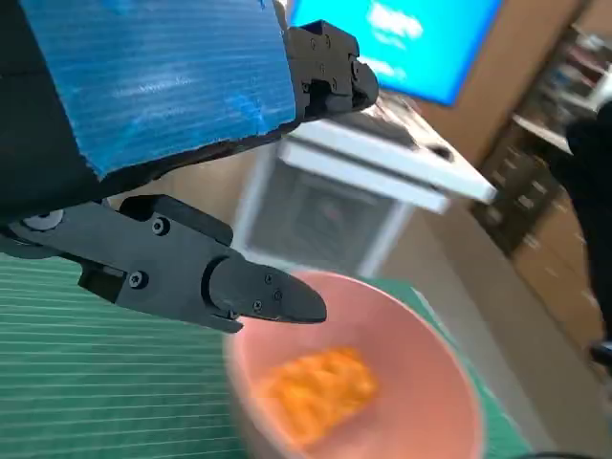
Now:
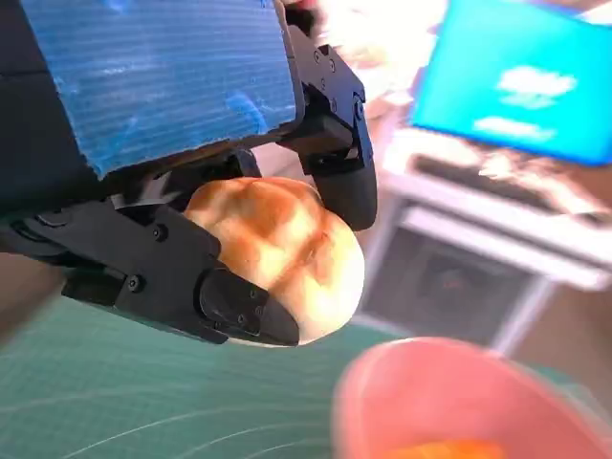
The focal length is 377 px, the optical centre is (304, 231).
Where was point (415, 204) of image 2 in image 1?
[293, 141]
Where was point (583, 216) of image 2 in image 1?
[431, 149]
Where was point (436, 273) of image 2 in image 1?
[313, 204]
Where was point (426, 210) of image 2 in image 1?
[302, 146]
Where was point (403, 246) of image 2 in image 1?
[282, 180]
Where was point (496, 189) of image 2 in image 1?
[364, 125]
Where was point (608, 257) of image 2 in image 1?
[448, 184]
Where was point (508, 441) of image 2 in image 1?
[369, 342]
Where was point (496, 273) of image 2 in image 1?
[365, 202]
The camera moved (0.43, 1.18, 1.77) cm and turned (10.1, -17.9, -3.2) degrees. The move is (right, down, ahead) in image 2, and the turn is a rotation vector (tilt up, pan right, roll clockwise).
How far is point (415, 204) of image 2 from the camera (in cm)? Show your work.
Same point in image 1: (293, 141)
Lens distortion: small
With the camera's turn undone = (293, 141) rotated by (-10.1, 17.9, 3.2) degrees = (416, 210)
Parallax in y = 210 − 204 = 6 px, too small to triangulate
Depth by eye ≈ 97.6 cm
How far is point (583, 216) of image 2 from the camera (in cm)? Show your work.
Same point in image 1: (431, 149)
Lens distortion: small
With the camera's turn undone = (431, 149) rotated by (-10.1, 17.9, 3.2) degrees = (582, 221)
Parallax in y = 221 − 216 = 5 px, too small to triangulate
Depth by eye ≈ 108.9 cm
